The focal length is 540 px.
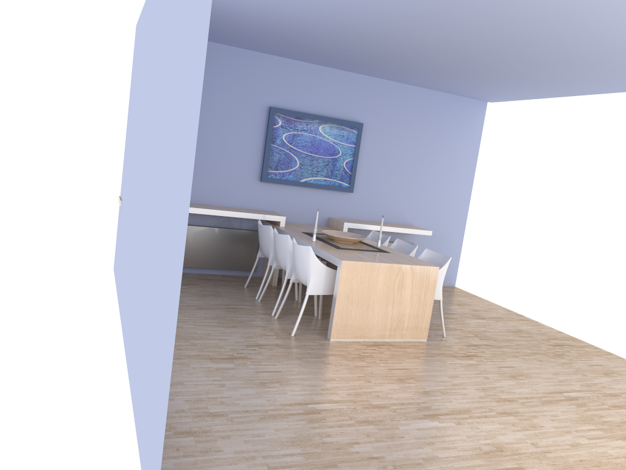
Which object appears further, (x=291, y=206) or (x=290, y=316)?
(x=291, y=206)

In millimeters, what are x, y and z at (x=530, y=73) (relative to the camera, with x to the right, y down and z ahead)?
(2203, -1635, 5481)

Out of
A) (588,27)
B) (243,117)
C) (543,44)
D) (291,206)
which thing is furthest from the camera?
(291,206)

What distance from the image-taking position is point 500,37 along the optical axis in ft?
14.3

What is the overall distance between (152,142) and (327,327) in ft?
8.53

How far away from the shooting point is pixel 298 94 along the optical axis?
665 centimetres

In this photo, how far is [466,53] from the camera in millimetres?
5044

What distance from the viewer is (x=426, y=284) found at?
4988mm

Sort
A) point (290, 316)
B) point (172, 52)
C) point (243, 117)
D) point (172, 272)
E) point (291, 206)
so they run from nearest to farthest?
point (172, 272)
point (172, 52)
point (290, 316)
point (243, 117)
point (291, 206)

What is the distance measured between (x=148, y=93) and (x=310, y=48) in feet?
8.41

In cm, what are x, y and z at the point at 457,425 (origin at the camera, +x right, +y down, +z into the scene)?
(91, 120, 341)

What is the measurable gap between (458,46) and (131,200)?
3123 mm

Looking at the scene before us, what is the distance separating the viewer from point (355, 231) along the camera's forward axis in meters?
7.26

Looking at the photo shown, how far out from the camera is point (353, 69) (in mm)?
6637

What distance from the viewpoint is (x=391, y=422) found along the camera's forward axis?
3327mm

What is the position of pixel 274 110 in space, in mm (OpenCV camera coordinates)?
(-458, -1492, 6503)

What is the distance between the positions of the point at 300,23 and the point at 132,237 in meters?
2.38

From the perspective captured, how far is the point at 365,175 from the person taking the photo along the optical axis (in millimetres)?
7174

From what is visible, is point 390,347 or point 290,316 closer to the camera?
point 390,347

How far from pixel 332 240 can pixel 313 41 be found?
2.03 meters

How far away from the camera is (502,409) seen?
148 inches

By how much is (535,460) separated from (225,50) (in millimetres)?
5163
